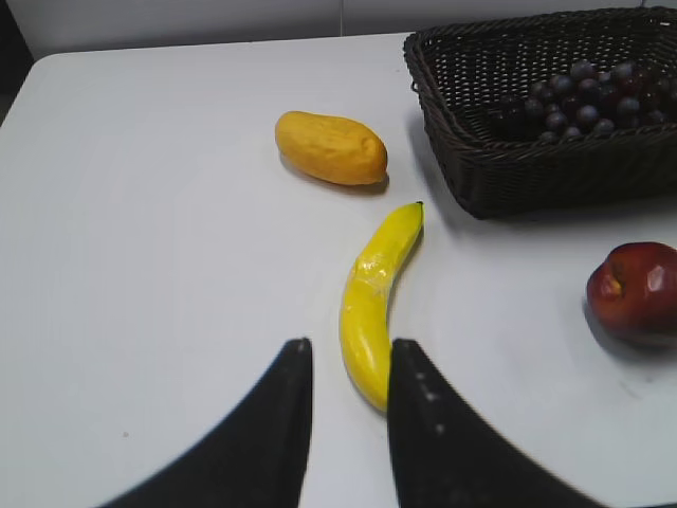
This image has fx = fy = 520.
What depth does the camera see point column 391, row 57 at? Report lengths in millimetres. ~626mm.
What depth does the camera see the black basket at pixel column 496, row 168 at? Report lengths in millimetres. ~378mm.
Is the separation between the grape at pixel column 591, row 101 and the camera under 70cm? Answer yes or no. Yes.
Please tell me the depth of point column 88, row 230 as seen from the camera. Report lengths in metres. ~0.446m.
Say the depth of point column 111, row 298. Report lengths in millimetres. ~398mm.
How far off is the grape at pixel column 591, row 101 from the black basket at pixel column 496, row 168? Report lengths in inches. ~5.6in.
